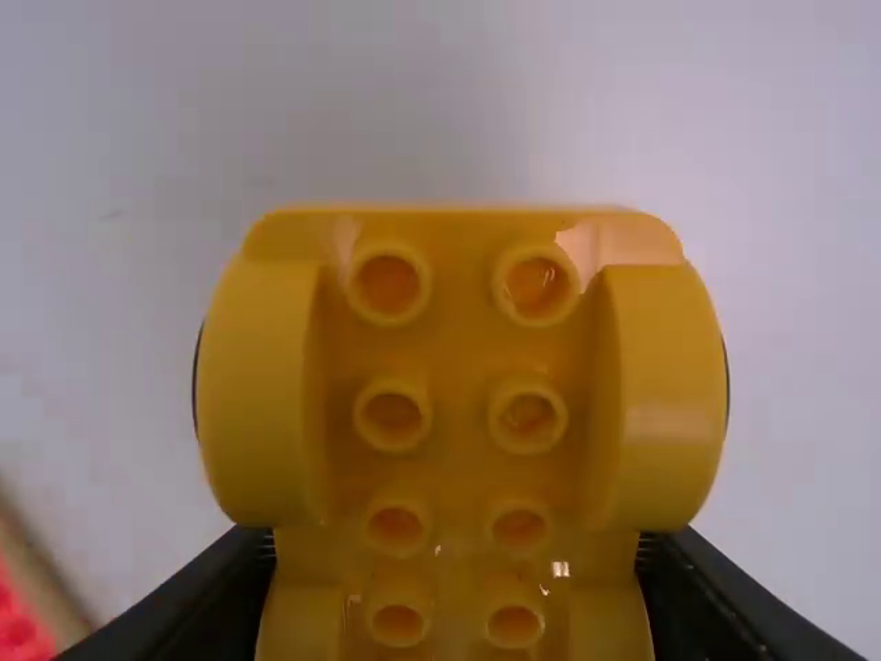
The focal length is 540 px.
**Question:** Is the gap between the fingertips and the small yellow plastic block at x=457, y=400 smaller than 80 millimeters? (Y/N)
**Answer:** Y

